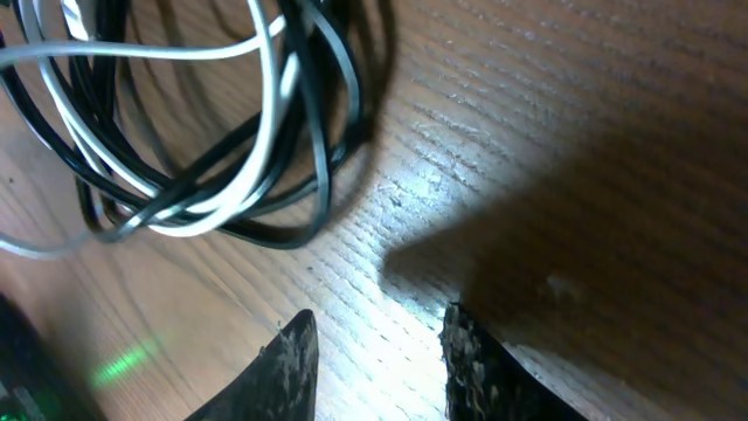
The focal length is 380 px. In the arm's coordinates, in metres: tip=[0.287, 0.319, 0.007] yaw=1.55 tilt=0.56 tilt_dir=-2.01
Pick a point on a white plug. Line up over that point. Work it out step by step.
White plug: at (82, 25)
Where the gripper would land: (399, 319)
Offset right in the image: about -0.122 m
Offset up in the image: about 0.090 m
Image right, in the arm's axes = (cos(yaw), sin(yaw)) = (cos(1.55), sin(1.55)) = (0.021, 1.000)
Image up, in the arm's axes = (-sin(yaw), cos(yaw)) = (-1.000, 0.021)
Move = offset right * image right + offset up * image up = -0.122 * (0.021, 1.000) + 0.090 * (-1.000, 0.021) = (-0.093, -0.120) m
New position = tip + move = (0.287, 0.319) + (-0.093, -0.120) = (0.194, 0.199) m
Distance to move = sqrt((-0.093)^2 + (-0.120)^2) = 0.152 m
Lined up already (within 0.02 m)? 0.152 >= 0.02, so no
